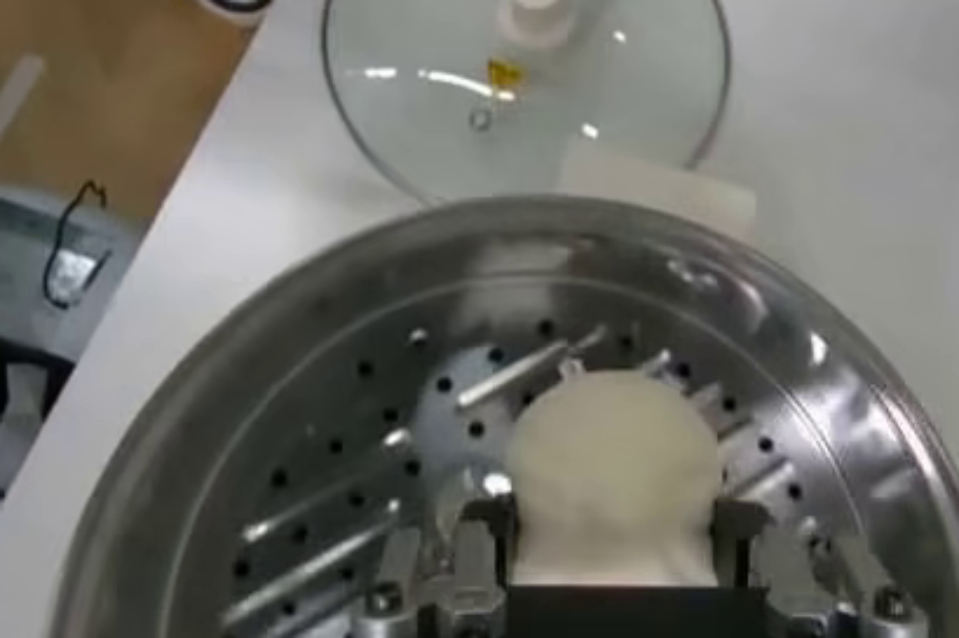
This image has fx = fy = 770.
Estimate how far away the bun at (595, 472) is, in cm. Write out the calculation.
True size ~ 6.5 cm
Endpoints: (509, 472), (723, 472)
Size in the image = 723 - 509 = 214 px
Distance = focal length * true size / size in the image = 770 * 6.5 / 214 = 23.4 cm
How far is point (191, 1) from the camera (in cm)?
136.5
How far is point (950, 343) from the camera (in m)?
0.515
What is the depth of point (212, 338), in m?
0.247
